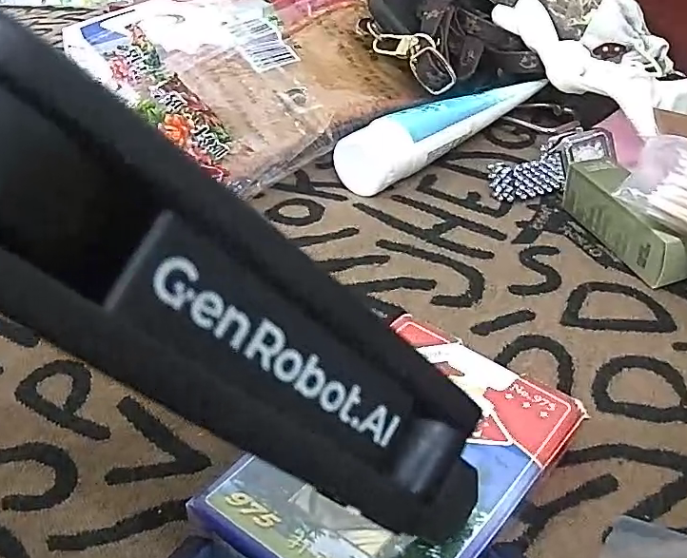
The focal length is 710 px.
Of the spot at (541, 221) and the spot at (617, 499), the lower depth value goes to the spot at (617, 499).
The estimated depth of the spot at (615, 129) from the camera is 31 cm.
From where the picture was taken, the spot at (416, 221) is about 29 cm away.
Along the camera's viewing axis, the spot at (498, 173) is 30 cm out.
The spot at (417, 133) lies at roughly 30 cm from the camera.
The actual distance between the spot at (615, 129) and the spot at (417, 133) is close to 9 cm.
